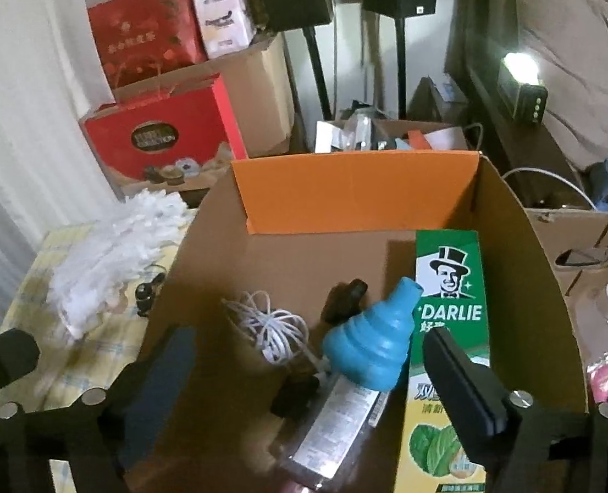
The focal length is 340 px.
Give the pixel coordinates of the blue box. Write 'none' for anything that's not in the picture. none
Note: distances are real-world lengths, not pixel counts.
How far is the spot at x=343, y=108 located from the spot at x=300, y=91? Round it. ~6 in
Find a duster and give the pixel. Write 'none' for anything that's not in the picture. x=112, y=245
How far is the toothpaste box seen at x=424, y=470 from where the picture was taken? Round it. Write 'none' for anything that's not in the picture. ~6 in
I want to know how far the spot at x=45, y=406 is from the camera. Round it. ~10 in
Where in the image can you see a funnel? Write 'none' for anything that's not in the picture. x=374, y=343
